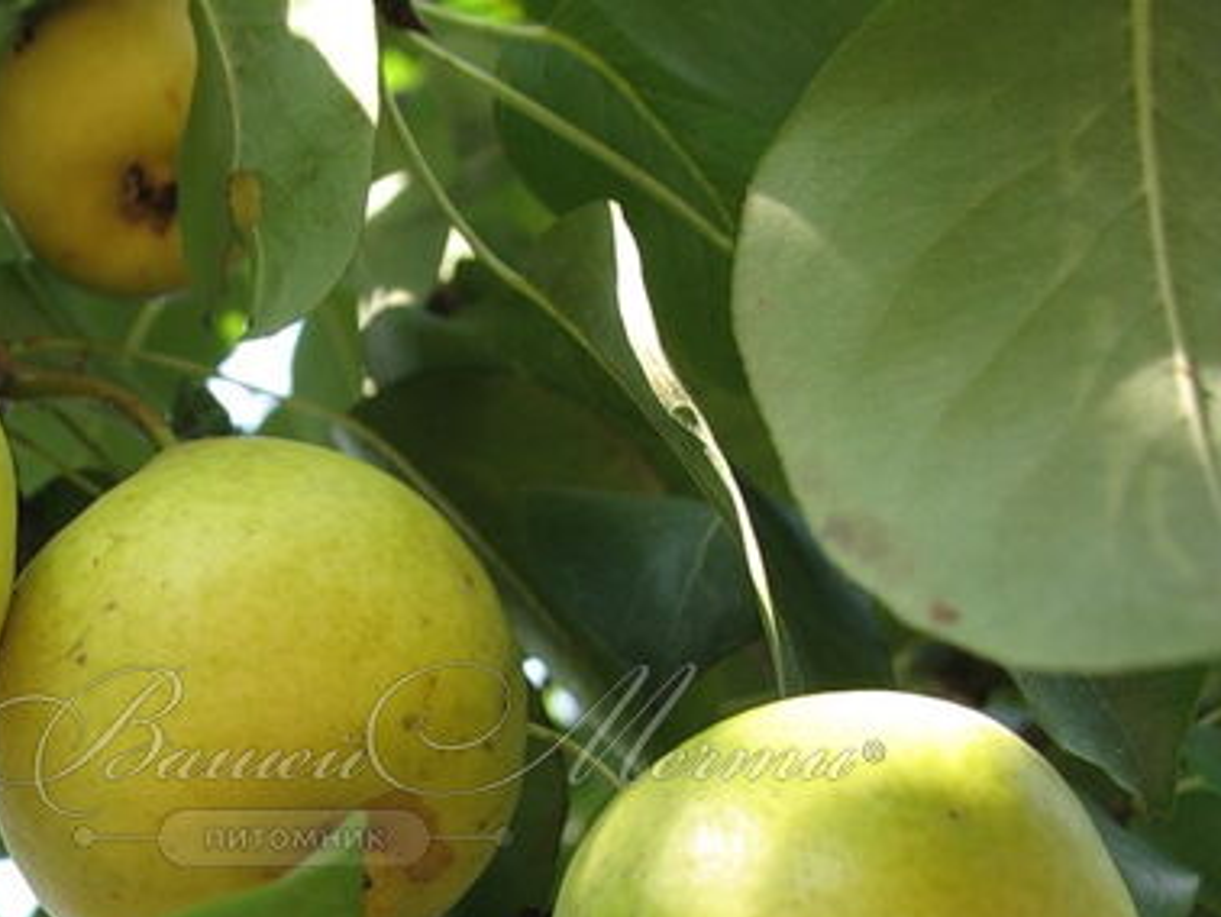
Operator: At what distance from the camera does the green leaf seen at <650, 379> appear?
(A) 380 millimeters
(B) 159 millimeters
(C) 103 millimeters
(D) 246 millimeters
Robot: A
